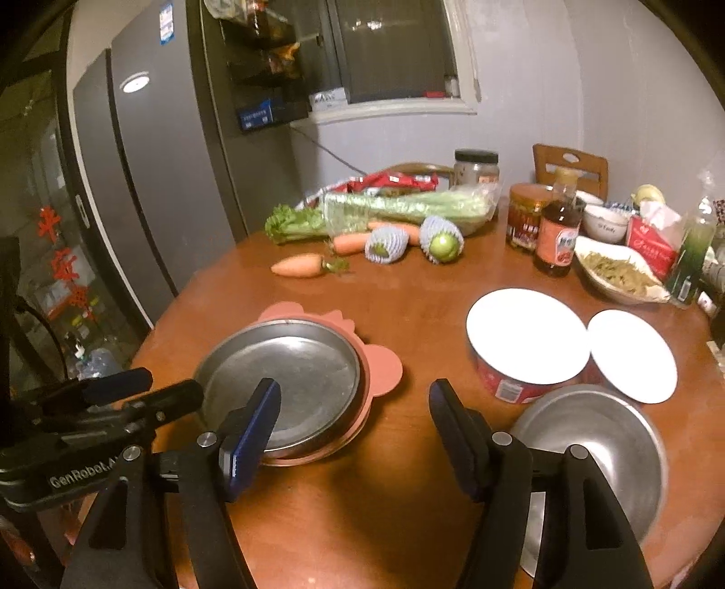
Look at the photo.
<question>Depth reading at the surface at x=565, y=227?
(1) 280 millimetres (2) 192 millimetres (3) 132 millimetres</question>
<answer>(1)</answer>
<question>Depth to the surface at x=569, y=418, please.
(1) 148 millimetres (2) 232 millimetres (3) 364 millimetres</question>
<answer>(1)</answer>
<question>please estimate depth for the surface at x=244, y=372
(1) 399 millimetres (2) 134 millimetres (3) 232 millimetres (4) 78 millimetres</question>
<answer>(3)</answer>
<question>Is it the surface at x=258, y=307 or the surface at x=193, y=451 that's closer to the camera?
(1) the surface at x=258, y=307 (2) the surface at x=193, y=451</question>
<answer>(2)</answer>
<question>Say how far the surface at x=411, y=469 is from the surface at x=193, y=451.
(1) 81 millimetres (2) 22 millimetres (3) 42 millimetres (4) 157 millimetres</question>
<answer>(4)</answer>
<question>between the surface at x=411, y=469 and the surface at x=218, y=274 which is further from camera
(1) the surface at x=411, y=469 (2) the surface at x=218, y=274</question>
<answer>(2)</answer>
